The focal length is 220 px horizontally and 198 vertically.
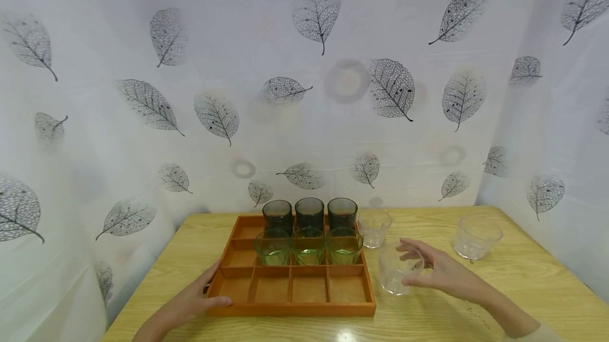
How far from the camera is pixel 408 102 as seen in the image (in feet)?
1.736

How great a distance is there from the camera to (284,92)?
1.717 feet

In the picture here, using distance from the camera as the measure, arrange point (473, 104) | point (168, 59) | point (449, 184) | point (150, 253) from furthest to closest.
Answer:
1. point (449, 184)
2. point (150, 253)
3. point (473, 104)
4. point (168, 59)

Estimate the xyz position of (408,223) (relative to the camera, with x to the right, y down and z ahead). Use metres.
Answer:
(0.310, 0.174, 0.671)

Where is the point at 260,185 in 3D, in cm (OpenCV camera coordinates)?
(-13.8, 4.8, 69.1)

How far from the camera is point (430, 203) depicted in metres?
0.693

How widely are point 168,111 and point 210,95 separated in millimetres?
132

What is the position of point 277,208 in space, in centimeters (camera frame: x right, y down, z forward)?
(-7.7, 11.6, 62.0)

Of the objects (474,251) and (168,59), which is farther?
(474,251)

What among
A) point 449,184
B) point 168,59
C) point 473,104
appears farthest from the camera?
point 449,184

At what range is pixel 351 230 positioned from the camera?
0.548 metres

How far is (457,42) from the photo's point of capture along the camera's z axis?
46.1 cm

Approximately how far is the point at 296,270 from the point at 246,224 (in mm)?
254

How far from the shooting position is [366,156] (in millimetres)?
618

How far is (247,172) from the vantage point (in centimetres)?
65.8

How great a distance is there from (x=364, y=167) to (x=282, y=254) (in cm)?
33.7

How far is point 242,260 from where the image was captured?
22.89 inches

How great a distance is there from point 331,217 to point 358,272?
0.483 ft

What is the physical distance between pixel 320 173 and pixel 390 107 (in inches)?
10.40

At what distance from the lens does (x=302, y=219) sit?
60.2 cm

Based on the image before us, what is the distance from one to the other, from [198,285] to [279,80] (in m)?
0.502

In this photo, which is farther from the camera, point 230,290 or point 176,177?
point 176,177
